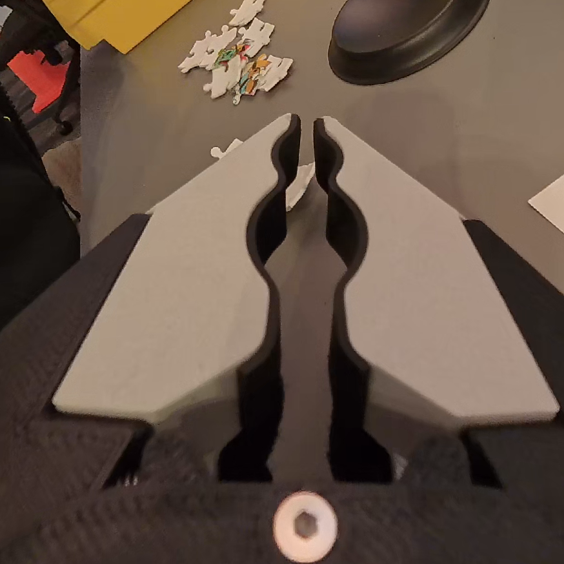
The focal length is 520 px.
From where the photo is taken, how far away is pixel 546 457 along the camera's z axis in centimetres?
6.4

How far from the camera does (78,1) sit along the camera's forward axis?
0.409 meters

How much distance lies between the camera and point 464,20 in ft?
0.707

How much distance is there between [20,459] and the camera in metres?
0.066

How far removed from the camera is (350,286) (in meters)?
0.083

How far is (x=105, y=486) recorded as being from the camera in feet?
0.208

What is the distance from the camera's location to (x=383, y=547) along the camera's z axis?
5.5cm

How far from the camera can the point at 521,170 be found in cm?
17.5
